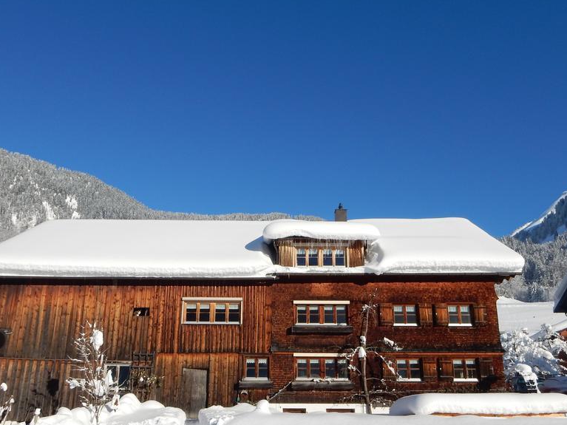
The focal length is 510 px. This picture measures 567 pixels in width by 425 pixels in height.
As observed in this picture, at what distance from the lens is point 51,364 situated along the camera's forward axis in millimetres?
25075

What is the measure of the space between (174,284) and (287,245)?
6.22m

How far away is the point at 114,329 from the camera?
2561 centimetres

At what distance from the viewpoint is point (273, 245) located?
2831 cm

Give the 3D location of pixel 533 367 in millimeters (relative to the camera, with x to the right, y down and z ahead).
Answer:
(17575, 10950, 35760)

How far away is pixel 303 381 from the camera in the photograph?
82.9 ft

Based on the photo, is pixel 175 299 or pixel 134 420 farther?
pixel 175 299

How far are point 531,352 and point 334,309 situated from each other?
1939 cm

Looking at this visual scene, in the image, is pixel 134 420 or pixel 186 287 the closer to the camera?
pixel 134 420

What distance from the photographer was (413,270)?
85.8 feet

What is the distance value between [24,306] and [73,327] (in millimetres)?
2877

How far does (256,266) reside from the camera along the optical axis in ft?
85.2

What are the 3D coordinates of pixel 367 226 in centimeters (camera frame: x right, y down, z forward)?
(451, 78, 2738)

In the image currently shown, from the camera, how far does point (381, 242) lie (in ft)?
94.2

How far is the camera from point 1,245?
90.7 ft

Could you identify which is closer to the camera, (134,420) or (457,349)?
(134,420)

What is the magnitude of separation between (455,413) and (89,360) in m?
17.3

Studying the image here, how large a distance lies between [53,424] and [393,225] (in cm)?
2335

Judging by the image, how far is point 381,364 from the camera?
2571 centimetres

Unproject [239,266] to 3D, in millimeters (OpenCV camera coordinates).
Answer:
(-2259, 2766, 25886)

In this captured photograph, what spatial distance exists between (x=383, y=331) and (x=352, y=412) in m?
4.27
